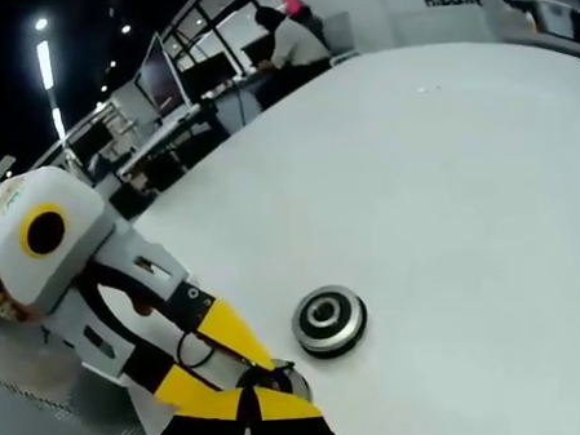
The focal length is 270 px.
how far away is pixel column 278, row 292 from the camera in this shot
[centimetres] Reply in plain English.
Roughly 20.0 cm from the viewpoint.
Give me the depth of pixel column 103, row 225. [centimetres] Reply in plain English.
Somewhere near 12.9 cm.
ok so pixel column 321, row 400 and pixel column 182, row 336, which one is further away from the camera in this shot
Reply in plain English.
Probably pixel column 182, row 336.
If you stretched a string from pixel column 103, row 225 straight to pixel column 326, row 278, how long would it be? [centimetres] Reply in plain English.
It's about 15.1 cm.
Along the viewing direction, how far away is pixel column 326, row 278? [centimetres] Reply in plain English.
It's roughly 19.1 cm from the lens.
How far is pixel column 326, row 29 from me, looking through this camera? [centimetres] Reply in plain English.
I'd say 195.0 cm.
